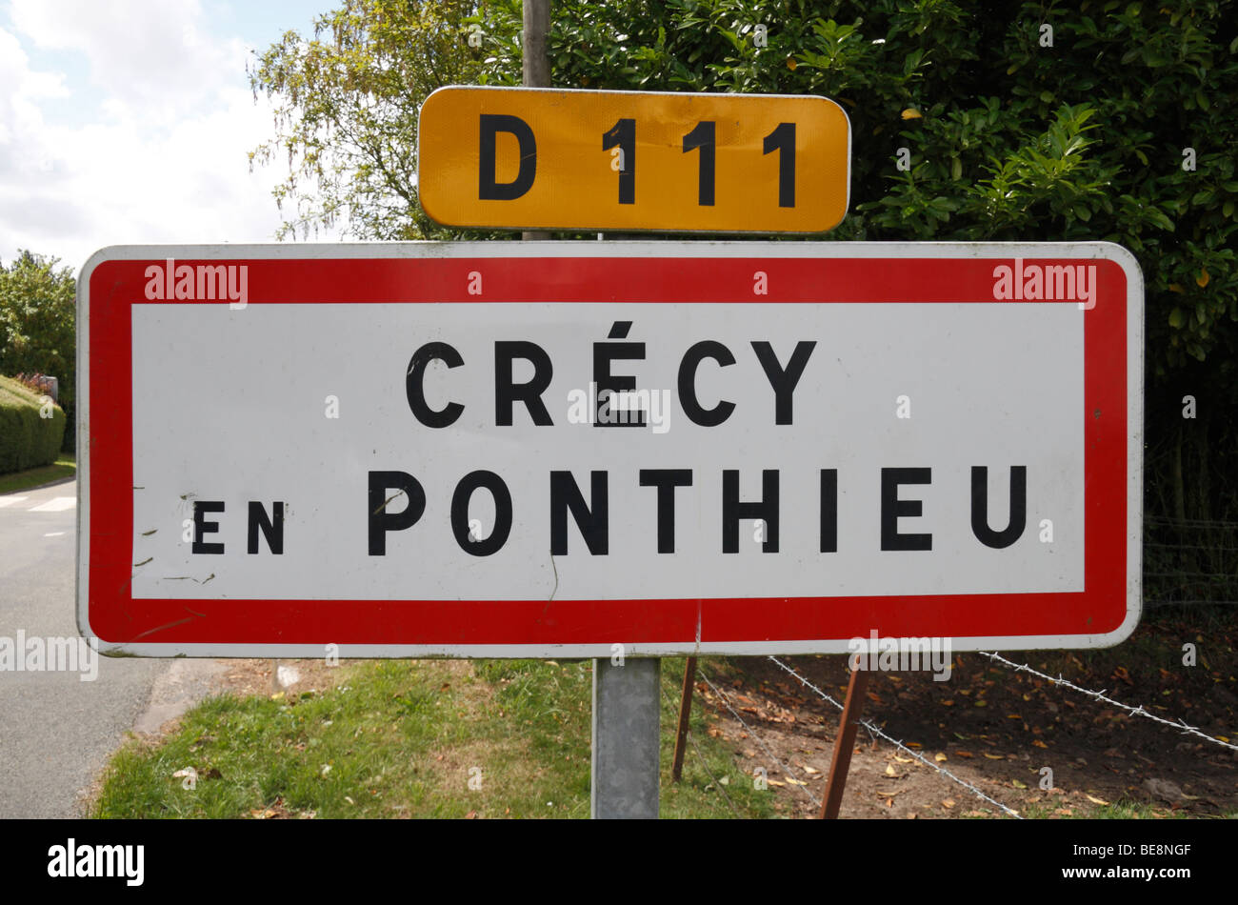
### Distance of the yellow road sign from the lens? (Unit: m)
1.38

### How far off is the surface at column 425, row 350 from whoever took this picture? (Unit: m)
1.35

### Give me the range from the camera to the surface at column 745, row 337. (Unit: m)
1.36

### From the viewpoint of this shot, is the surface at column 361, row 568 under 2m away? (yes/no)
yes

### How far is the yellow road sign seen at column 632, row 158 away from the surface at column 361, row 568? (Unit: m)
0.69

